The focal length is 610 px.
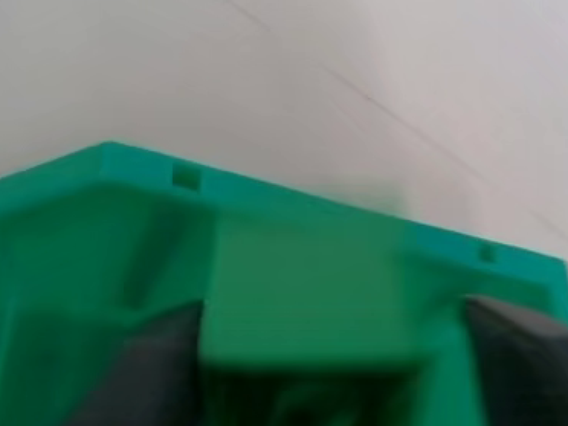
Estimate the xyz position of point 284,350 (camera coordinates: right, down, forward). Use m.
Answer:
(0.000, 0.020, 0.087)

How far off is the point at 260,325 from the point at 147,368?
21 millimetres

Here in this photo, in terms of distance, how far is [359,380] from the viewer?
0.09m

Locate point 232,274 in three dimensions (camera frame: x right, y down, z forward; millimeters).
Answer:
(-8, 10, 98)

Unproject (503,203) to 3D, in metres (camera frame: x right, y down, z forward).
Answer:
(0.116, -0.005, 0.315)

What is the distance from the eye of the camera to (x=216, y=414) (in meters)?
0.09

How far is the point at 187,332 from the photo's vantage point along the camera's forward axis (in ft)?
0.26

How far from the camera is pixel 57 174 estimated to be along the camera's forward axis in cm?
11.6

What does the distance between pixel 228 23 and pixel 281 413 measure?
0.23 meters

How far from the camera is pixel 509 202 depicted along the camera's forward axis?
31.8 centimetres

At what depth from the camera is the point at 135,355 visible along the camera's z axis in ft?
0.24

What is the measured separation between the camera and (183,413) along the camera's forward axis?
2.92 inches

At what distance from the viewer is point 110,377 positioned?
7.1 cm

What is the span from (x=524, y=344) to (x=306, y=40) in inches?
9.94

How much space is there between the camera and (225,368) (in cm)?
8.2
